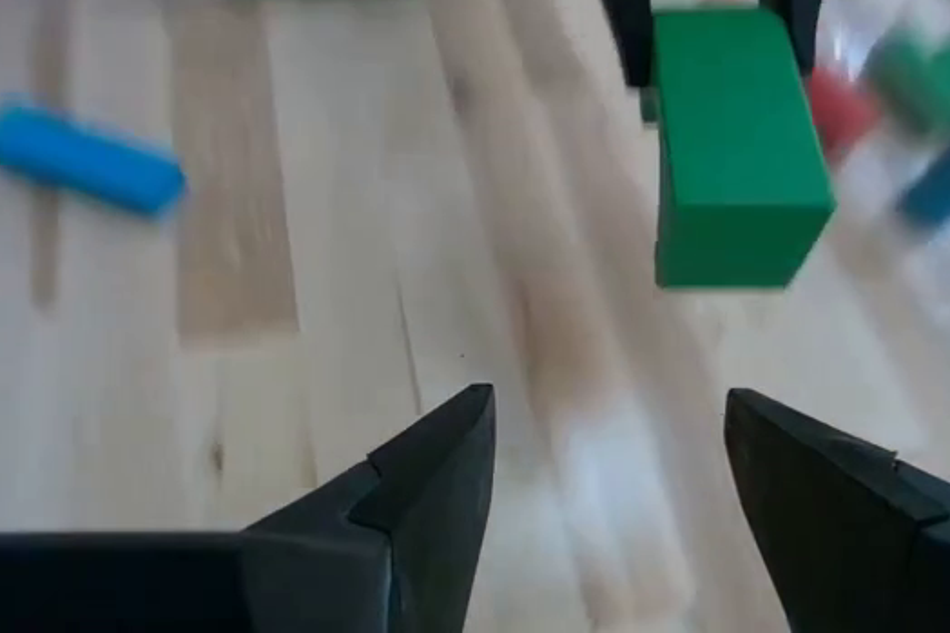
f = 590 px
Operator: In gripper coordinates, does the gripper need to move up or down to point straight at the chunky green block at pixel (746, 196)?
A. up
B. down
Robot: A.
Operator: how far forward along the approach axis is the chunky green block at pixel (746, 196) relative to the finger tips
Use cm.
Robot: 1.4 cm
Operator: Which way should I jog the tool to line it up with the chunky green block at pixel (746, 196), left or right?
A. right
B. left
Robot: A.
